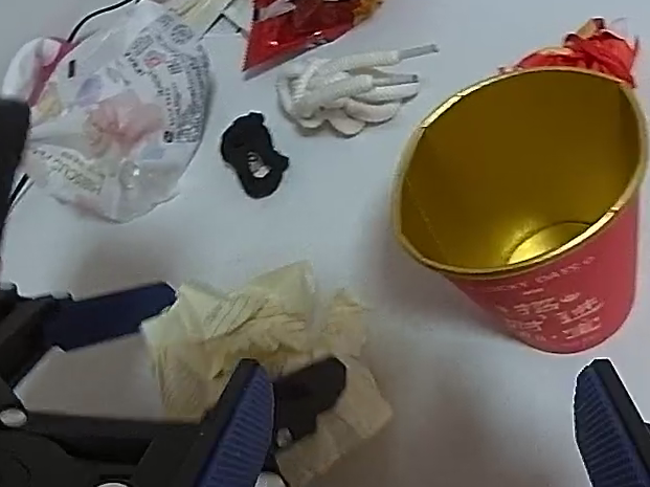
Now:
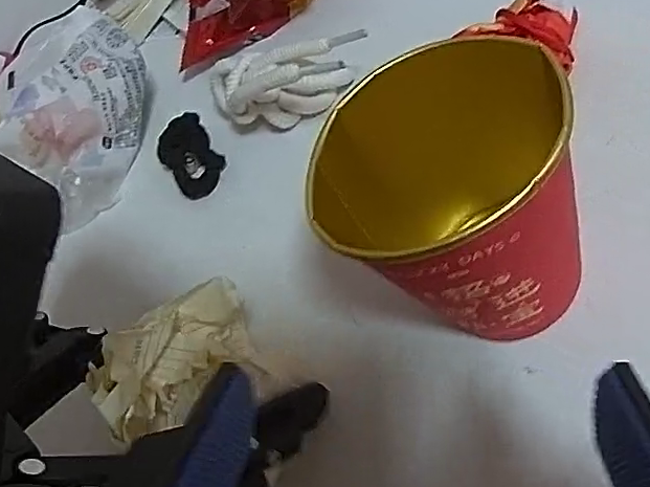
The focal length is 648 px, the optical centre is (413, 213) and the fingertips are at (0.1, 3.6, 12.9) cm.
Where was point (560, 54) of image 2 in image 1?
[626, 83]
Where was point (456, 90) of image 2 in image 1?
[539, 118]
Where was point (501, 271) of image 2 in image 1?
[571, 290]
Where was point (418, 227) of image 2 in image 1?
[494, 245]
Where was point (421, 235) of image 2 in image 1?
[498, 252]
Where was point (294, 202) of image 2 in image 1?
[360, 209]
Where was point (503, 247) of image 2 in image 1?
[577, 269]
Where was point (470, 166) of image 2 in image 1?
[547, 190]
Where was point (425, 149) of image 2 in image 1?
[502, 170]
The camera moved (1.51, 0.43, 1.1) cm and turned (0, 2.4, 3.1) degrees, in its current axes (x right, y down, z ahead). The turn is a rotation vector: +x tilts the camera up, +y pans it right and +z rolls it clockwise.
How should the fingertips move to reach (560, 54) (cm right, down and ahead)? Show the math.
Match in image 1: (626, 83)
Lens distortion: too large to triangulate
Estimated depth ≈ 24.5 cm
Right of the camera ≈ 5.8 cm
Down from the camera ≈ -6.2 cm
From the fingertips = (right, down, depth) - fingertips = (5.8, -6.2, 24.5) - (0.1, 3.6, 12.9) = (5.7, -9.8, 11.6) cm
Between the fingers? no
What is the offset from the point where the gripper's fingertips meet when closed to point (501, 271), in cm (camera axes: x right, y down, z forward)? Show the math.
Match in image 1: (571, 290)
Lens distortion: too large to triangulate
Estimated depth ≈ 16.7 cm
Right of the camera = (x - centre x) * depth / focal length = (501 - 413) * 16.7 / 648 = 2.3 cm
Down from the camera = (y - centre y) * depth / focal length = (271 - 213) * 16.7 / 648 = 1.5 cm
From the fingertips = (right, down, depth) - fingertips = (2.3, 1.5, 16.7) - (0.1, 3.6, 12.9) = (2.2, -2.1, 3.8) cm
Between the fingers? no
